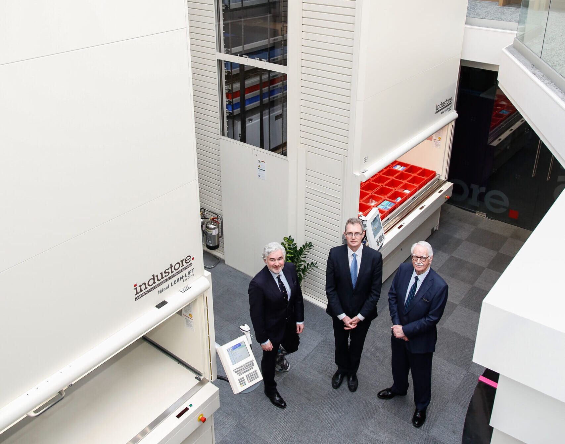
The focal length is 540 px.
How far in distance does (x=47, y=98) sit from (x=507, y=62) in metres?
4.54

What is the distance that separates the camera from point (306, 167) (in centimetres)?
542

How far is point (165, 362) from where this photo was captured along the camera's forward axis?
3822 millimetres

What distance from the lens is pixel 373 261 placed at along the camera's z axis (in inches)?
169

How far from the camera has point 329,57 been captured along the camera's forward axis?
4.76m

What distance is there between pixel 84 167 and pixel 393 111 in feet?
11.7

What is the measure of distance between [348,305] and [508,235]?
3781mm

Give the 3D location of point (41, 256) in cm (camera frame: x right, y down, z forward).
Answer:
(-103, 15, 233)

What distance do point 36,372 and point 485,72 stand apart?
6.45 m

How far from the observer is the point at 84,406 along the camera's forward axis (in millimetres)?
3465

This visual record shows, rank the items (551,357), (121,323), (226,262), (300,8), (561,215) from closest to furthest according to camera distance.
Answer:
(551,357) → (561,215) → (121,323) → (300,8) → (226,262)

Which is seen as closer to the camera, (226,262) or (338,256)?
(338,256)

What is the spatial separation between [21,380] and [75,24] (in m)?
1.56

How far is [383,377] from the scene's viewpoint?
195 inches

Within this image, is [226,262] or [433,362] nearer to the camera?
[433,362]

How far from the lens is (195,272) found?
10.8 feet

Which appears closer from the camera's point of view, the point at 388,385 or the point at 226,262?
the point at 388,385

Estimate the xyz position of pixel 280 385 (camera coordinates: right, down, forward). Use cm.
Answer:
(-2, 147, 488)

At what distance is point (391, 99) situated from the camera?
515 centimetres

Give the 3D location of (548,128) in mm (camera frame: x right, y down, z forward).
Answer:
(1964, -691, 4016)

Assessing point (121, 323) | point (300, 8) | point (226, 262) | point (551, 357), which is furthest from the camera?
point (226, 262)

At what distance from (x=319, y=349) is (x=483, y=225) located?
11.5 ft

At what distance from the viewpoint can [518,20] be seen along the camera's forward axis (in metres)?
5.48
